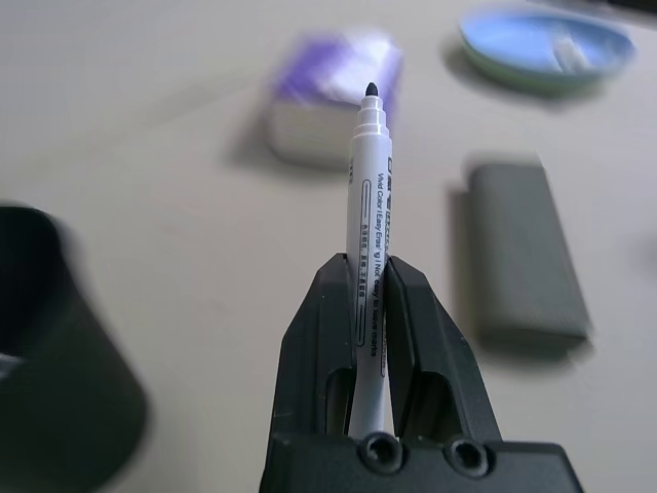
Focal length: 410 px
Query: If you measured from the camera, would the white marker located at (370, 195) or pixel (454, 309) be closer?
A: pixel (454, 309)
B: the white marker located at (370, 195)
Result: B
Query: Are the camera and pixel (543, 378) separated by more than 52 centimeters?
A: No
B: Yes
Result: A
Query: Compute the depth of pixel (185, 362) in camera coordinates.
A: 42.3 centimeters
B: 21.9 centimeters
Result: B
